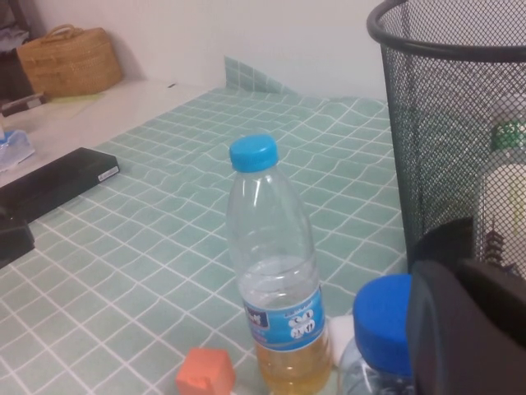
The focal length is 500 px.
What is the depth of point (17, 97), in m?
1.54
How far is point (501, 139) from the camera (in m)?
0.34
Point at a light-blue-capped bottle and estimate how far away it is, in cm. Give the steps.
Position in the image: (277, 272)
Edges: (238, 273), (315, 259)
Span in pixels = √((315 − 238)² + (273 − 259)²) = 78 px
Actual span ≈ 5.9 cm
Distance = focal length × actual span ÷ span in pixels = 500 × 5.9 ÷ 78 = 37.8 cm
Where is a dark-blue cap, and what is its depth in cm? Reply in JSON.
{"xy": [382, 327], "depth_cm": 20.8}
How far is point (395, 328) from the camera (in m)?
0.20
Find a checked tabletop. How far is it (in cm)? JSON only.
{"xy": [165, 239], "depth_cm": 70.6}
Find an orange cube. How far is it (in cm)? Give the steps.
Position in the image: (206, 373)
Edges: (178, 371), (233, 371)
Span in pixels = 233 − 178 = 55 px
Actual span ≈ 5.0 cm
Distance = focal length × actual span ÷ span in pixels = 500 × 5.0 ÷ 55 = 45.5 cm
